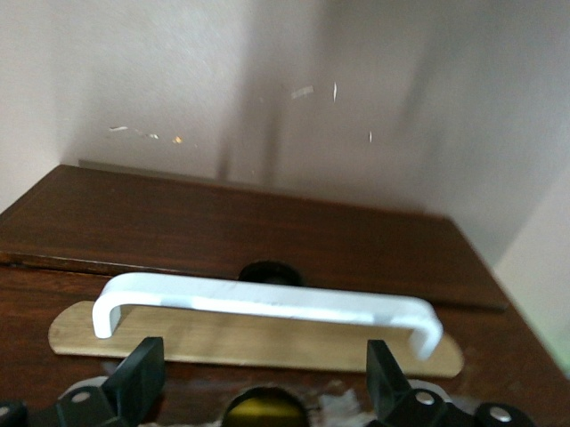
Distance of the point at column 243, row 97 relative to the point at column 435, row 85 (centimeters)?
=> Approximately 14 centimeters.
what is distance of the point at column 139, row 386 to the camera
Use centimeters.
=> It's roughly 13 centimeters from the lens.
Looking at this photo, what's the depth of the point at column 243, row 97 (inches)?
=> About 10 inches from the camera.
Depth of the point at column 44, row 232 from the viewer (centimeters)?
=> Maybe 20 centimeters.
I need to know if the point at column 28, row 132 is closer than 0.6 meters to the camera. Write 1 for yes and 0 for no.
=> 1
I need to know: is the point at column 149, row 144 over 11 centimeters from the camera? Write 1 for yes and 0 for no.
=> 1
